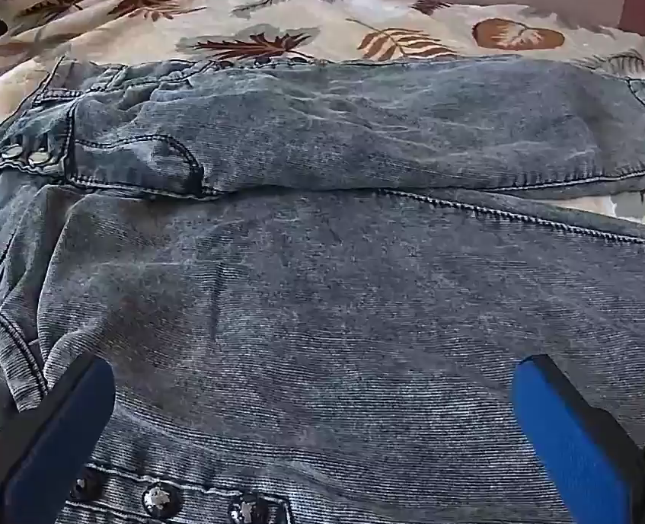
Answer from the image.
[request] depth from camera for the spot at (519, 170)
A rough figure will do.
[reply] Around 27 cm.
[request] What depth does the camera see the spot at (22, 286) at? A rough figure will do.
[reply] Maybe 18 cm.
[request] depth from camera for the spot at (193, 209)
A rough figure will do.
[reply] The spot at (193, 209) sits about 26 cm away.
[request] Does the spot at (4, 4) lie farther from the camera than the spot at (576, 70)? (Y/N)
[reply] Y
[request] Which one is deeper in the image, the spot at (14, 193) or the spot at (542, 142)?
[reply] The spot at (542, 142), I'd say.
